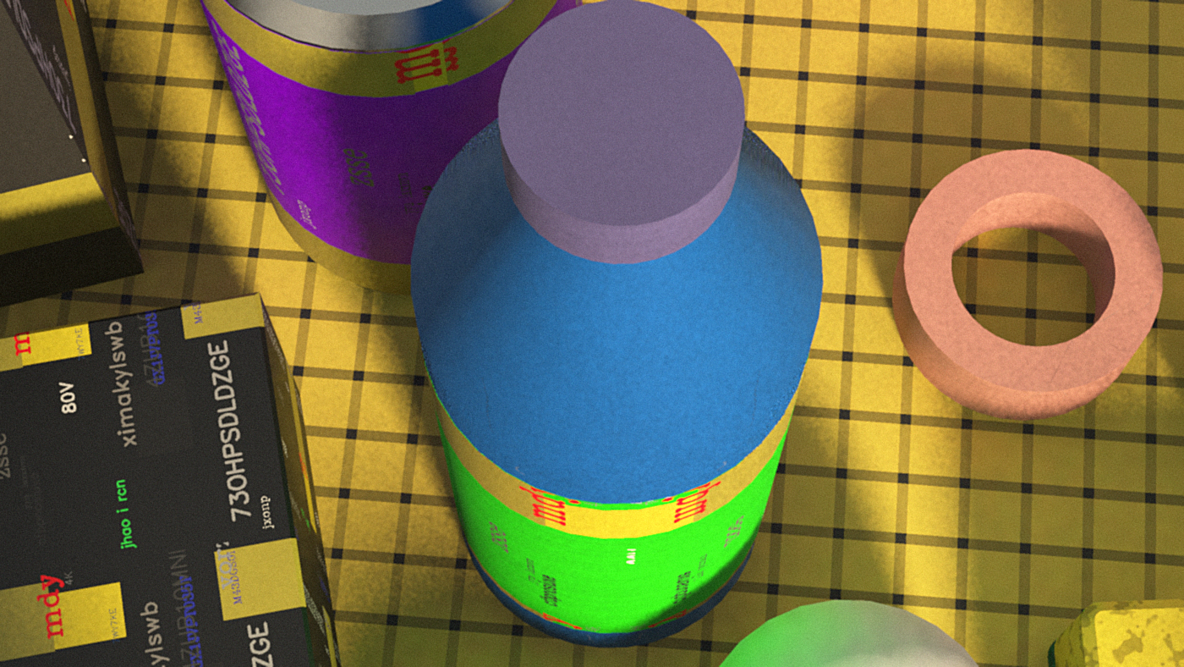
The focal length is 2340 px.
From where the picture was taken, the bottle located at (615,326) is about 306 mm away.
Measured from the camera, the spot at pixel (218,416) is 401 mm away.
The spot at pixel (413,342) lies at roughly 470 mm from the camera.
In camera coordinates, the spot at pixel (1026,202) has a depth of 465 mm.
